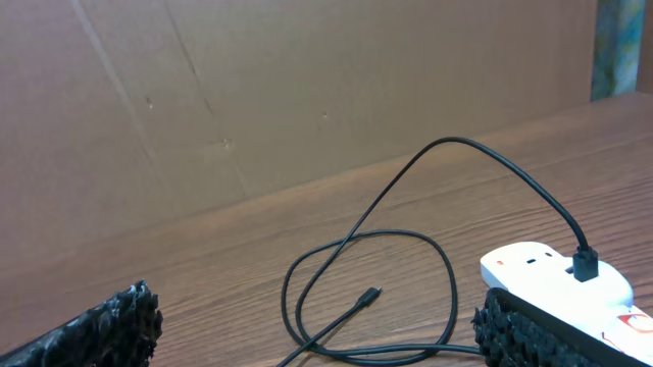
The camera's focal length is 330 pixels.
How far from the surface at (190, 195) is the strip at pixel (551, 270) (centimeters)?
Answer:
Approximately 60.1 cm.
How far from the surface at (502, 167) is the surface at (285, 135) (centimeters)?
Answer:
Approximately 36.7 cm.
How far from the surface at (211, 150) is the surface at (108, 37) (centimeters)?
Answer:
Approximately 24.5 cm.
How far from the surface at (424, 281) is the surface at (135, 138) (centimeters)?
Answer:
Approximately 55.9 cm.
How far is the strip at pixel (551, 270) from where the picture was taken (centimeters)?
Answer:
Approximately 24.3 cm.
Tell me how far into the scene the surface at (190, 195) sits, measured from the camera. Measure in centimeters.
Answer:
Approximately 65.7 cm.
